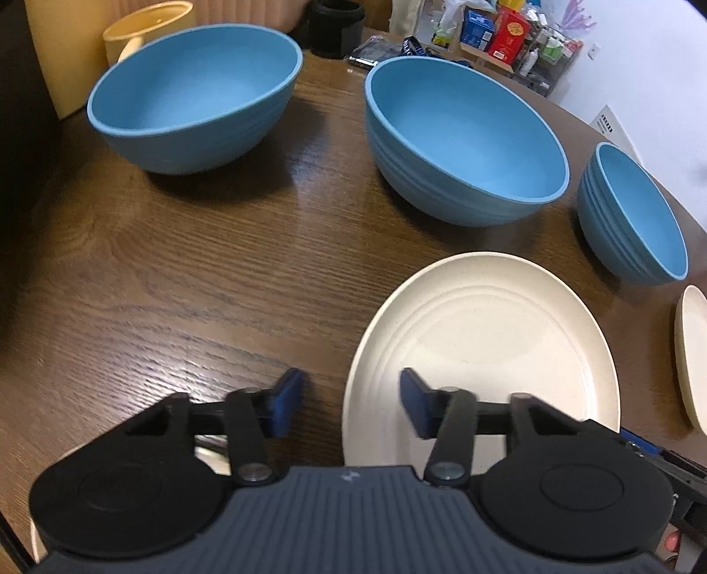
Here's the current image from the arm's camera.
Which sits in front relative to the camera, the cream plate at (481, 345) or the black cylinder at (335, 26)?

the cream plate

Which sits in front relative to the camera, the surface at (267, 96) or the surface at (423, 338)?

the surface at (267, 96)

Which sits in front relative to the camera, the surface at (123, 109) or the surface at (309, 78)?

the surface at (123, 109)

Which sits in front relative to the camera, the brown wooden table at (199, 287) or the surface at (380, 53)?

the brown wooden table at (199, 287)

